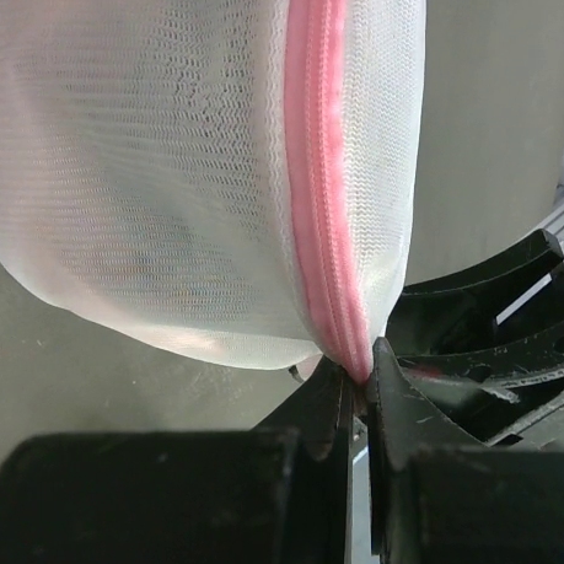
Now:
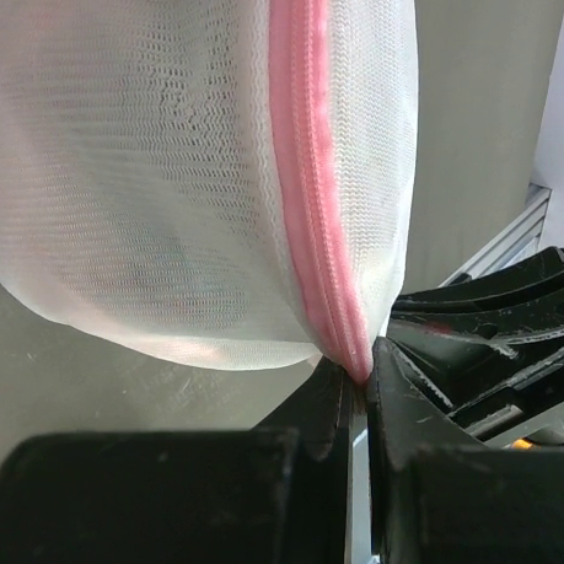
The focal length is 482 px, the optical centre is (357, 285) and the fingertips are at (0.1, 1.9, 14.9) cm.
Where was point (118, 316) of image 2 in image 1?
[120, 303]
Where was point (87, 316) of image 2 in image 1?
[89, 302]
